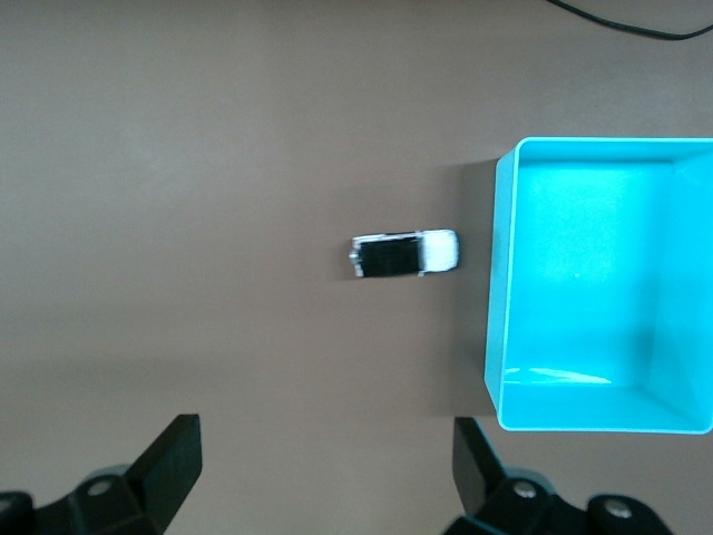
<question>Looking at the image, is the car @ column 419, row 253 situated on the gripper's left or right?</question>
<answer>The answer is right.</answer>
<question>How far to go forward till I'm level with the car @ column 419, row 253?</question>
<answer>Close to 36.7 centimeters.</answer>
